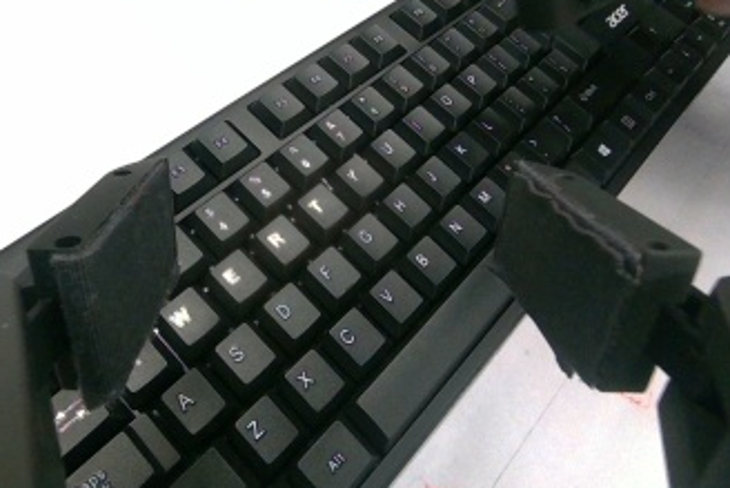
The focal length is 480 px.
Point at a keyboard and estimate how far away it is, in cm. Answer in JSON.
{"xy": [339, 317], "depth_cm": 15.3}
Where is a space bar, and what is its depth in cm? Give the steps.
Pixel: (395, 397)
Edges: (410, 339), (448, 373)
Size in pixels = √((448 − 410)² + (373 − 339)²) = 51 px
Physical size ≈ 1.5 cm
Distance = focal length × physical size ÷ size in pixels = 480 × 1.5 ÷ 51 = 14.1 cm
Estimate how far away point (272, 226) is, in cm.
15.7
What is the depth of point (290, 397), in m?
0.138
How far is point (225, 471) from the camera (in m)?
0.126
